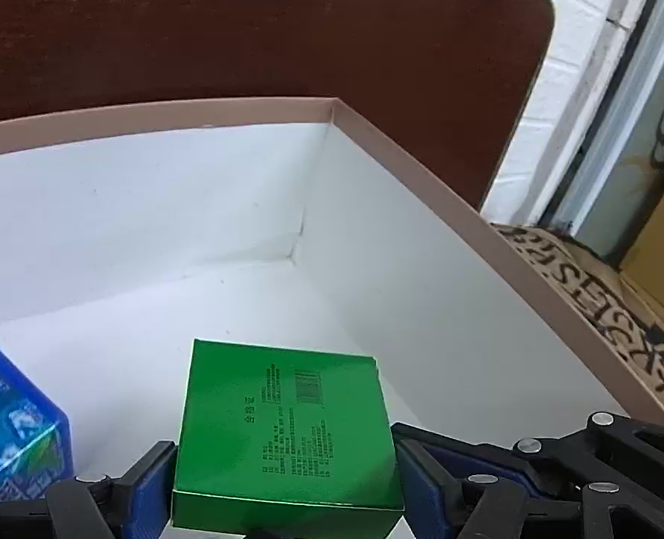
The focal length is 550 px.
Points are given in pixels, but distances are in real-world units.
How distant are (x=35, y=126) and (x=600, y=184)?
74.2cm

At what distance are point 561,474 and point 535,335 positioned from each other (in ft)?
0.340

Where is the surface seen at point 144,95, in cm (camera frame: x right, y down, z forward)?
(-8.6, -8.4, 24.2)

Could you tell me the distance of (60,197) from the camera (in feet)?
0.775

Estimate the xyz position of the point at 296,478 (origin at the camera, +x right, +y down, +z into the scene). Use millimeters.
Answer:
(-8, 50, 127)

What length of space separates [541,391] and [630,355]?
0.259 metres

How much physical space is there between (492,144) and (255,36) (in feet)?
0.849

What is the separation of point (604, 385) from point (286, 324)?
18.6 centimetres

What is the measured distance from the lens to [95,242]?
0.267 meters

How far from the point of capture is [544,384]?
22.9 centimetres

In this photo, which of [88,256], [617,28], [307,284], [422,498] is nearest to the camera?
[422,498]

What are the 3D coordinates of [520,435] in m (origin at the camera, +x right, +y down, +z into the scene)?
(0.091, 0.077, 0.245)

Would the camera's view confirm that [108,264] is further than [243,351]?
Yes

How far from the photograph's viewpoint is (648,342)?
1.490ft

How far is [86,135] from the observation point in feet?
0.740

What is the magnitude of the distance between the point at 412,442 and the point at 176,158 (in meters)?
0.190

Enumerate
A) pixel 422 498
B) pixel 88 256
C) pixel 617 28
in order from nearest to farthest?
pixel 422 498 → pixel 88 256 → pixel 617 28

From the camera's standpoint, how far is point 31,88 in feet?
0.671

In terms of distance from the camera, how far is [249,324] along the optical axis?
0.318m

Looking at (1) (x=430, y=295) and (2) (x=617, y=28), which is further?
(2) (x=617, y=28)

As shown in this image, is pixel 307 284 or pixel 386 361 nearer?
pixel 386 361

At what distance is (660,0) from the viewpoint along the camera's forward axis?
56.3cm

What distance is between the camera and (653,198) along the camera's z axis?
41.20 inches
